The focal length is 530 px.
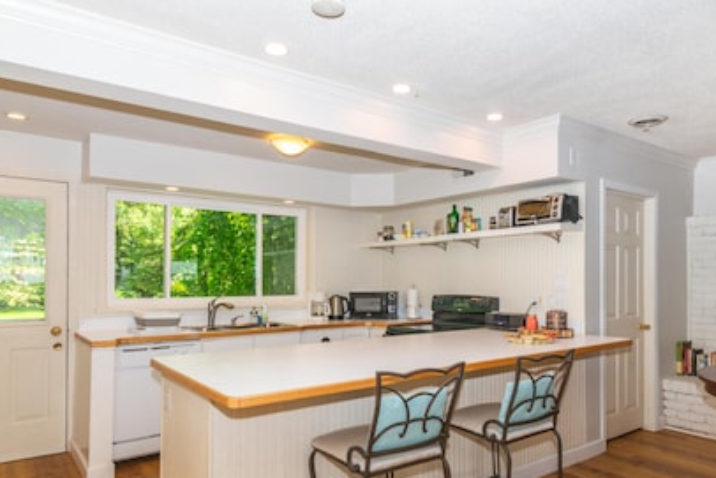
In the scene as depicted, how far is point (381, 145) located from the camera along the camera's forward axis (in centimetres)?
334

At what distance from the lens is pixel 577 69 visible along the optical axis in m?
2.78

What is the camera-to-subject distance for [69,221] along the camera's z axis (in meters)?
4.20

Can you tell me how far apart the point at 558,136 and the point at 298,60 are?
1878 mm

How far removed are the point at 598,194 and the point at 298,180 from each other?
2644 millimetres

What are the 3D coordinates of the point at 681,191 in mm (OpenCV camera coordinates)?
(2959, -429, 4674)

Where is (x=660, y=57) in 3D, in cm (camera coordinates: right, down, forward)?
(151, -90, 261)

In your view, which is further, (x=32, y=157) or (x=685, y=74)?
(x=32, y=157)

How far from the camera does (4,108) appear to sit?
348 cm

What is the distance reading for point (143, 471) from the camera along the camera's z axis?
3600mm

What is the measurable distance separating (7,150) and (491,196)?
370cm

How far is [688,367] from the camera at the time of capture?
442cm

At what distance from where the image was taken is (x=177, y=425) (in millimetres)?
2480

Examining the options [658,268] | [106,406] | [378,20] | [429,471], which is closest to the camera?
[378,20]

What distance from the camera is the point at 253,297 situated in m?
5.12

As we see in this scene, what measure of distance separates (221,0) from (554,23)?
1399mm

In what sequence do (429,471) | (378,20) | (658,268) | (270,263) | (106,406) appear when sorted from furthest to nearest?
(270,263), (658,268), (106,406), (429,471), (378,20)

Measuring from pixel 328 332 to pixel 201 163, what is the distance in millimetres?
1819

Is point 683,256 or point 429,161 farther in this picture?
point 683,256

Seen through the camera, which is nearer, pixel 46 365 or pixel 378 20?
pixel 378 20

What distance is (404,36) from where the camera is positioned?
2.45 meters

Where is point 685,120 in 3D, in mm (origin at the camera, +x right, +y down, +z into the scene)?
(2272, -813, 3583)

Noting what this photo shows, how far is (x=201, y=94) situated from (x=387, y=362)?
1.57 m
